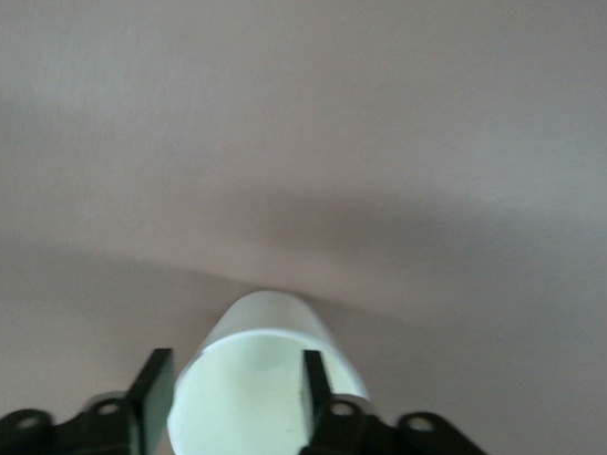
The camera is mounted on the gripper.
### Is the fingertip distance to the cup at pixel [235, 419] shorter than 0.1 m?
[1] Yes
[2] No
[1] Yes

